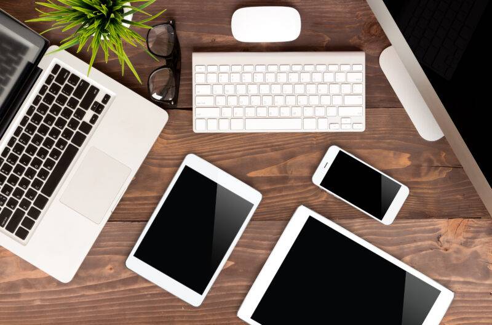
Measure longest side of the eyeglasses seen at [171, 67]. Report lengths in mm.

130 millimetres

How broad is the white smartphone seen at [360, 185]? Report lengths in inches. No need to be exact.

3 inches

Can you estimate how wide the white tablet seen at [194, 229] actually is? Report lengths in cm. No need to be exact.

14 centimetres

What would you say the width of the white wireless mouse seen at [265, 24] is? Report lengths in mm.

54 millimetres

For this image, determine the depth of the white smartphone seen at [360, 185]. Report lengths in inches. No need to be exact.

37 inches

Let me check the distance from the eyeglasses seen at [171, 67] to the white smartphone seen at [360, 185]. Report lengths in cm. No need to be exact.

36 centimetres

